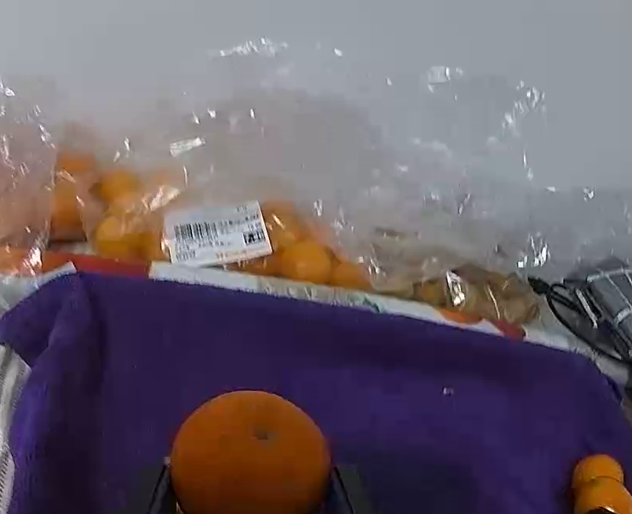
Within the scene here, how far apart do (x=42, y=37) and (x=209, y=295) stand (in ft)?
0.734

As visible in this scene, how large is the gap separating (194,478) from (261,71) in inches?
10.53

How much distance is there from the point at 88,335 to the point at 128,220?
93 millimetres

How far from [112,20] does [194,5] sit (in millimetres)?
55

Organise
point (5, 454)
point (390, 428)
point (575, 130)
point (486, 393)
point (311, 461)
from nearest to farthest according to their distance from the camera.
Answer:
point (311, 461), point (5, 454), point (390, 428), point (486, 393), point (575, 130)

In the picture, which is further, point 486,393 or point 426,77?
point 426,77

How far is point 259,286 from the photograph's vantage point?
0.243 metres

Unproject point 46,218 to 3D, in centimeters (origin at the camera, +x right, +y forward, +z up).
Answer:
(-12.8, 20.8, 2.3)

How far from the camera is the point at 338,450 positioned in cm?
20.2

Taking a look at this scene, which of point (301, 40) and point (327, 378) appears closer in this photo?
point (327, 378)

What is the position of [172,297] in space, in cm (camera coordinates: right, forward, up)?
(-6.3, 20.5, -1.7)

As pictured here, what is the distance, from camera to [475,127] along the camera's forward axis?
321 mm

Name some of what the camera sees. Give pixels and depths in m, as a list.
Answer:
- round mandarin [250, 454]: 0.102 m
- purple towel [415, 391]: 0.251 m

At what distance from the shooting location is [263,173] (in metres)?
0.292

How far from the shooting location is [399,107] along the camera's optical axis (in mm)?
318

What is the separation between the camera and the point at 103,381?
0.174 m

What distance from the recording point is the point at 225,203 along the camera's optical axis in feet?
0.923

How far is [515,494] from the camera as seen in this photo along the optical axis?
0.213 meters
